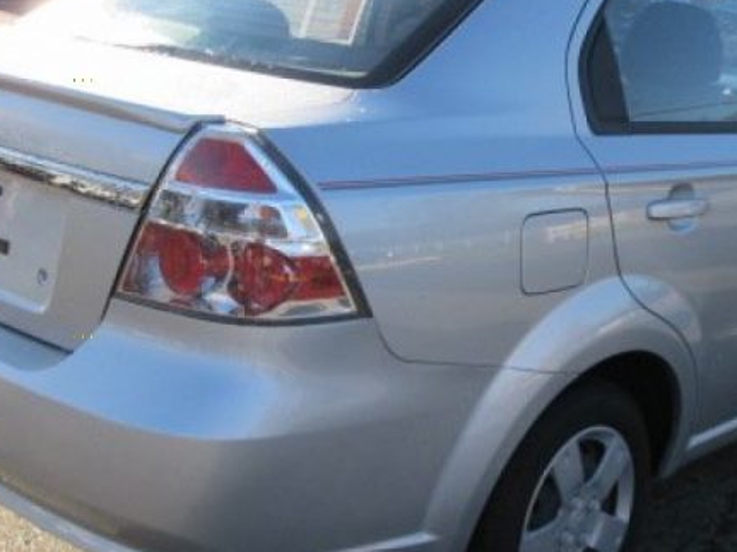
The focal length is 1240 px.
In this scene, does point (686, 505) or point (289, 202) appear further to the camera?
point (686, 505)

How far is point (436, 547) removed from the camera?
2627 millimetres

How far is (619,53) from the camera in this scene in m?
3.01

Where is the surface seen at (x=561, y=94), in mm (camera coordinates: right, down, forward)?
(442, -415, 2807)

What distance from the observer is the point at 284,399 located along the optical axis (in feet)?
7.51

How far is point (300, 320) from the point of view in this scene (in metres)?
2.30

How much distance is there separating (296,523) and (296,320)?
1.32 ft

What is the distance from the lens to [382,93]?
101 inches

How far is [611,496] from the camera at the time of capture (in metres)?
3.10

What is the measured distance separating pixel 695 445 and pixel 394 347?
4.29 feet

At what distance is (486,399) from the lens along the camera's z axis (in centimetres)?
259

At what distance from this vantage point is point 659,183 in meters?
2.95

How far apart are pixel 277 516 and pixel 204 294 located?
0.44m

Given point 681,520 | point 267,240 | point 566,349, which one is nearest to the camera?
point 267,240

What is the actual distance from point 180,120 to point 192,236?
0.23 m

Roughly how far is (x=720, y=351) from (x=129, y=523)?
168cm

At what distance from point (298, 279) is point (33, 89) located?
2.51 feet

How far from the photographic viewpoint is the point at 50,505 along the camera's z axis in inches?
100

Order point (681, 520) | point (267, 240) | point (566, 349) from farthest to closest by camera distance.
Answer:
point (681, 520) > point (566, 349) > point (267, 240)

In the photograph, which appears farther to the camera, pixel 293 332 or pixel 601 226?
pixel 601 226

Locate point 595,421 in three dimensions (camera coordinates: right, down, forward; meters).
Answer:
(0.54, 0.34, 2.92)

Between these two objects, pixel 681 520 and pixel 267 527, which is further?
pixel 681 520

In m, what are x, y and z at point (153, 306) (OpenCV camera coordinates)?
(-0.41, 0.06, 2.37)
